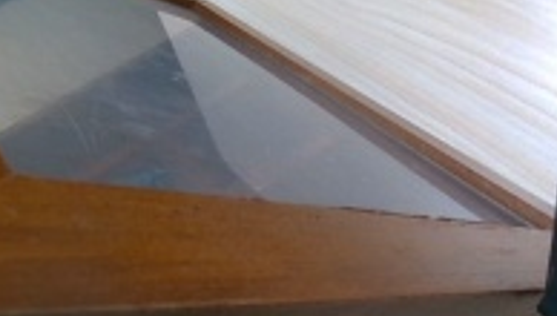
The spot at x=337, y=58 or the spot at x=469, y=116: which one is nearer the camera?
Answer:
spot at x=469, y=116
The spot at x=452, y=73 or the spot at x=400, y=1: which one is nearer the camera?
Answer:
spot at x=452, y=73
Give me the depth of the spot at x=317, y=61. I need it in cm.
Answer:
38.6
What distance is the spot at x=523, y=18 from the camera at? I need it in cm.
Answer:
36.9
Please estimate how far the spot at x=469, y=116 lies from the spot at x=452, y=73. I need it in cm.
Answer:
3.7
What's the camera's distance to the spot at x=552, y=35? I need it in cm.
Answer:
35.1
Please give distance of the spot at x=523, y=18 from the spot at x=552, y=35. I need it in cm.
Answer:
2.5
